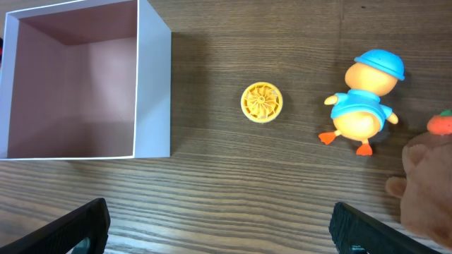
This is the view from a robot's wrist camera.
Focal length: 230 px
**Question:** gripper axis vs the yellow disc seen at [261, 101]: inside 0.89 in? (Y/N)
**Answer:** N

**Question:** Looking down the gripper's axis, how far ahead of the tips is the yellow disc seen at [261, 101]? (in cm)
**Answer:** 20 cm

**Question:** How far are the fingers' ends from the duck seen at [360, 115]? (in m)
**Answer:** 0.21 m

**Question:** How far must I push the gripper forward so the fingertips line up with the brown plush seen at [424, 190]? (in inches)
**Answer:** 4 in

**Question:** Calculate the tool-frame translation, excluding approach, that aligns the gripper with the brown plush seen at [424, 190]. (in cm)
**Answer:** 20 cm to the right, 8 cm down

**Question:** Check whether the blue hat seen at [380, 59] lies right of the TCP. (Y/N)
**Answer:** Y

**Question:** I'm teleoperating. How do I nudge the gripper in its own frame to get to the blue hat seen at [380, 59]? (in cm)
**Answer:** 17 cm to the right, 4 cm up, 18 cm forward

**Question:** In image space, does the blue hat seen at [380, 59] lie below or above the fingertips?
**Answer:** above

